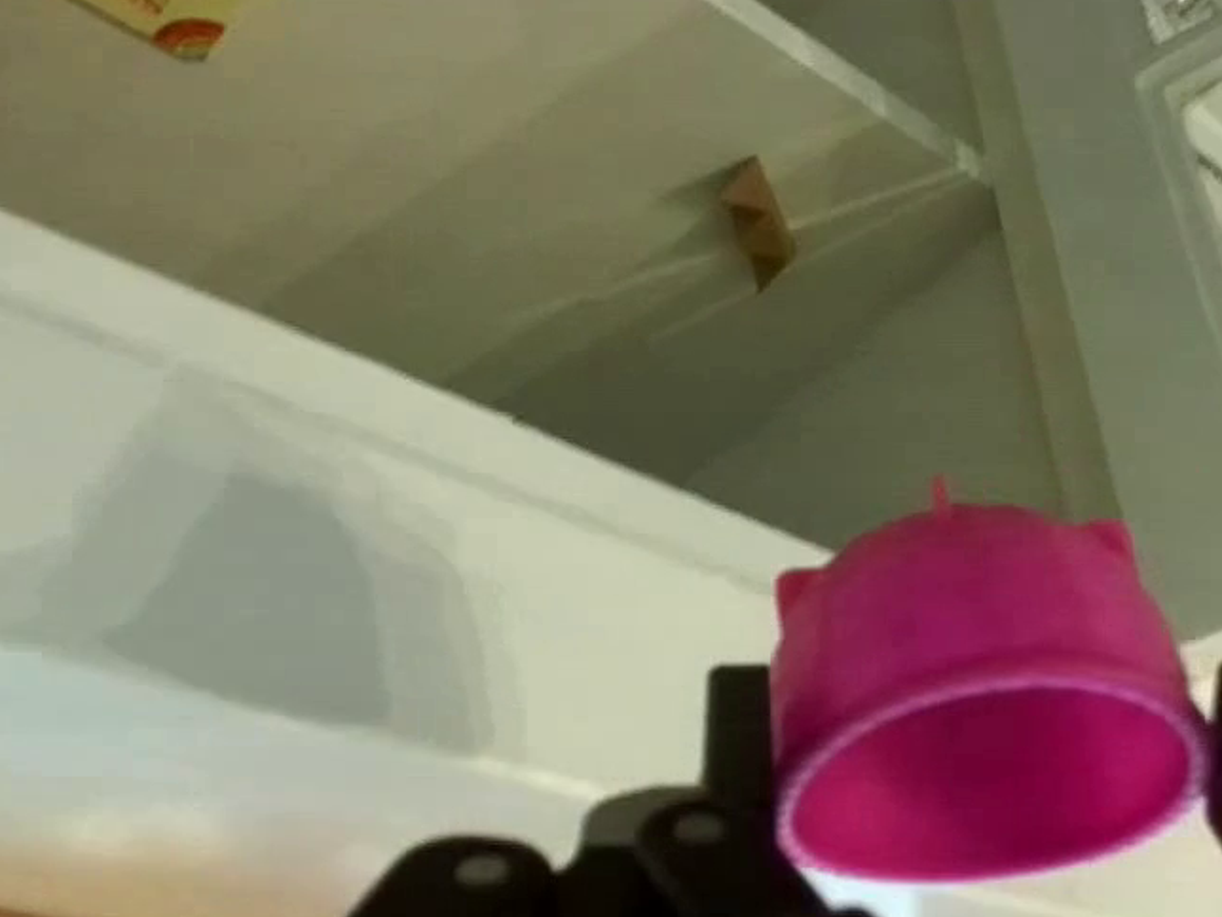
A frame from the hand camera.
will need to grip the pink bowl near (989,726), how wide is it I'd say 2in.
